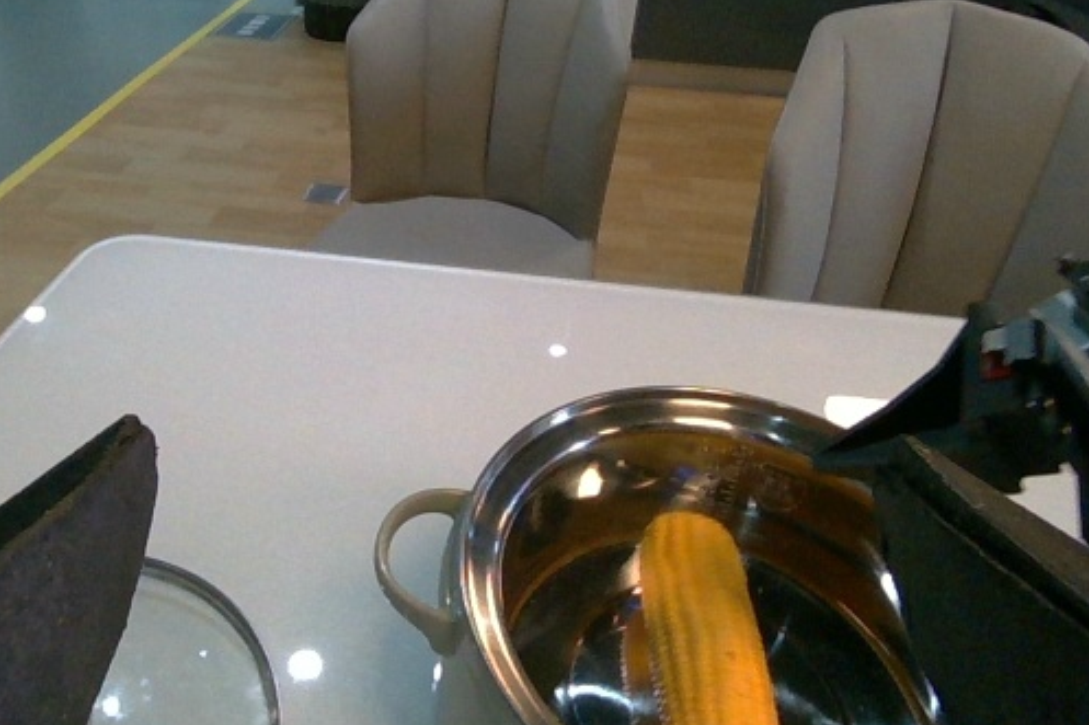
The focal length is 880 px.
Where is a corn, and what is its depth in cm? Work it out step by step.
Pixel: (719, 712)
Opposite edges: (652, 661), (760, 641)
Apparent size = √((760 − 652)² + (661 − 641)²) = 110 px
Actual size ≈ 4.3 cm
Depth = focal length × actual size / apparent size = 880 × 4.3 / 110 = 34.4 cm
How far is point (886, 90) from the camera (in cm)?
106.2
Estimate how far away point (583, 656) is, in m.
0.411
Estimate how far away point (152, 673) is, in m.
0.456
